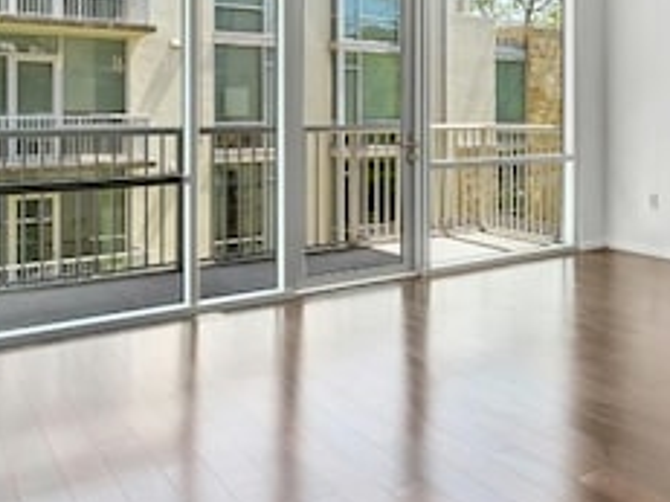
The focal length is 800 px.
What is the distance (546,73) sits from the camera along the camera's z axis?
6.15 meters

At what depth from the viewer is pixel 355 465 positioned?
2.80 m

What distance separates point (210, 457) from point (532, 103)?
163 inches

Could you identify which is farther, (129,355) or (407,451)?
(129,355)

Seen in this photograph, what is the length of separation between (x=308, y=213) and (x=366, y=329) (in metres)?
1.12

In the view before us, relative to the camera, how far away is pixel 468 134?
5872 mm

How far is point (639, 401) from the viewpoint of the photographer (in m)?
3.13

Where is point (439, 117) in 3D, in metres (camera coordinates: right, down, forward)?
(0.76, -0.95, 5.62)

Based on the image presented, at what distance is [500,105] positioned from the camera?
6004 millimetres

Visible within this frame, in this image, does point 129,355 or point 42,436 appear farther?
point 129,355

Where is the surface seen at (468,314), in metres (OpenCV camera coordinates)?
(0.78, 0.35, 4.58)

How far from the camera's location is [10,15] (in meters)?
4.42

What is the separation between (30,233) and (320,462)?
2.95 meters

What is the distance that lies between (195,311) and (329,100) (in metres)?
1.49

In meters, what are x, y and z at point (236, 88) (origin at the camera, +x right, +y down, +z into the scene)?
(-0.55, -0.99, 4.95)

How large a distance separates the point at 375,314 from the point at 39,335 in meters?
1.66

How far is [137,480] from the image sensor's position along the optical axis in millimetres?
2851

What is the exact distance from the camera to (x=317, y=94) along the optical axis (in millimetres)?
5140

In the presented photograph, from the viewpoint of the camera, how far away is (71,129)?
475cm

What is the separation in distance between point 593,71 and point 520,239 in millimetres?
1496
